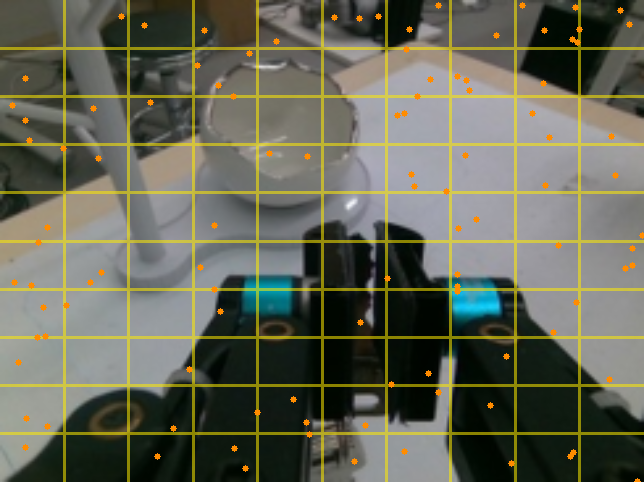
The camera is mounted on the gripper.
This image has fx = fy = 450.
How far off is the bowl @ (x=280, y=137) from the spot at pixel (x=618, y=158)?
about 0.387 m
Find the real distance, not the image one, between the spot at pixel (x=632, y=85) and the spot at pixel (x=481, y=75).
about 1.849 m
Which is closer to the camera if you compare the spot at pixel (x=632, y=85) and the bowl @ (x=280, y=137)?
the bowl @ (x=280, y=137)
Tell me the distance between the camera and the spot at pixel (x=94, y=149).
about 0.311 m
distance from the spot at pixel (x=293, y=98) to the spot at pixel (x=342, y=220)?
about 0.123 m
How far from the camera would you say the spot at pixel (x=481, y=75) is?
about 0.687 m
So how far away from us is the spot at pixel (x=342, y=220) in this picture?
about 0.397 m
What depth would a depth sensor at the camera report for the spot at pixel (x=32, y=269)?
about 0.355 m
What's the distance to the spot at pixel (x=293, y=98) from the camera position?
about 0.413 m
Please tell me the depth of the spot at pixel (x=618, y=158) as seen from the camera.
about 0.515 m
